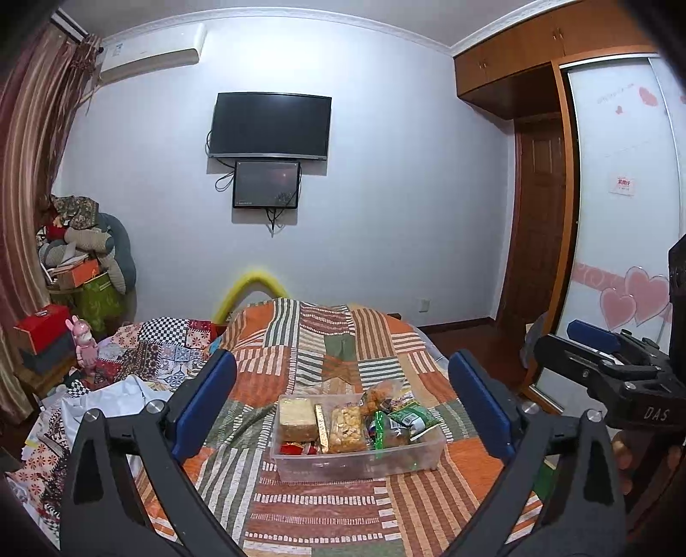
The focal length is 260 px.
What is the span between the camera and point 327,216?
1669 mm

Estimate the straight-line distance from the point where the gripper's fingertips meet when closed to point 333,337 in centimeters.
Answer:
72.4

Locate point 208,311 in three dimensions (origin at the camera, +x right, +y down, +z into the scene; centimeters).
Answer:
(-90.8, 23.2, 159.6)

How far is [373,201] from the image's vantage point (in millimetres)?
1723

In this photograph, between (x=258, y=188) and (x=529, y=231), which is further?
(x=529, y=231)

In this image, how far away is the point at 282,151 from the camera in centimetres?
141.8

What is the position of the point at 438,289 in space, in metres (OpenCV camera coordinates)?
(0.780, 0.104, 2.072)

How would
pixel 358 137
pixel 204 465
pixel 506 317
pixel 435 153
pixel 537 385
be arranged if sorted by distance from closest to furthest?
pixel 204 465 < pixel 537 385 < pixel 358 137 < pixel 435 153 < pixel 506 317

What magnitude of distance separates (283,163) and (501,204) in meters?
1.914

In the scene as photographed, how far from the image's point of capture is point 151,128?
1174mm

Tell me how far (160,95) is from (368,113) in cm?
146.4

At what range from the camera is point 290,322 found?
0.821 metres

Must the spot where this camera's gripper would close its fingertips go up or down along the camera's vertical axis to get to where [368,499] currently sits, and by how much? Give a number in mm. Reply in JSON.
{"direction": "down", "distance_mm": 288}

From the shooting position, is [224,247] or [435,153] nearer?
[224,247]

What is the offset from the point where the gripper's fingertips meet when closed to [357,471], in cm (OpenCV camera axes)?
(2.0, 25.2, 18.1)

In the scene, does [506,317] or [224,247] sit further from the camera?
[506,317]

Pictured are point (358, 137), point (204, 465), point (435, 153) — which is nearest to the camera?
point (204, 465)

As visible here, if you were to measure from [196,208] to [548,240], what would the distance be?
8.464ft

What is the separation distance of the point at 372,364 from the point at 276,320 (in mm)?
339

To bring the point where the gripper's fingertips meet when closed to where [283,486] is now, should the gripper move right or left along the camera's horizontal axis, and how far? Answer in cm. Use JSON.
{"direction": "left", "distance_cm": 9.2}

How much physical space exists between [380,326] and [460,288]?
59.65 inches

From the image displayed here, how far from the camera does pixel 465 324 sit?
2.265 m

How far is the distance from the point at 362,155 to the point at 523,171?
1.503 meters

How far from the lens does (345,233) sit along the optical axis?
5.682 ft

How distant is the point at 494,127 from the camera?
1.841 metres

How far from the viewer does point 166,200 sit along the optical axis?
1.342 m

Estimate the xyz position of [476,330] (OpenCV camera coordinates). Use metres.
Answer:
(1.240, 0.506, 2.222)
